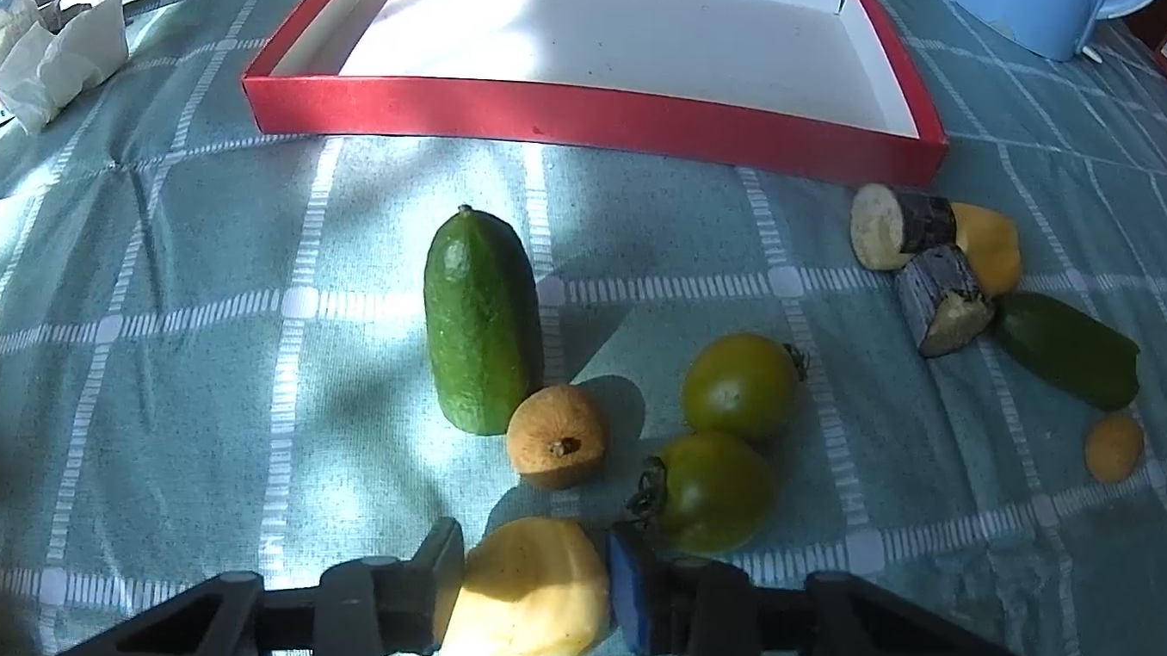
I need the width of the brown round fruit at column 556, row 435. [metres]
~0.028 m.
Between the small cucumber at column 1058, row 342 and the peeled yellow fruit at column 532, row 598, what's closest to the camera?
The peeled yellow fruit.
I'd like the distance from the camera to the brown round fruit at column 556, row 435. [metres]
~0.172 m.
Taking depth into account, what's the distance between the brown round fruit at column 556, row 435 and the small cucumber at column 1058, row 342, in metres?
~0.203 m.
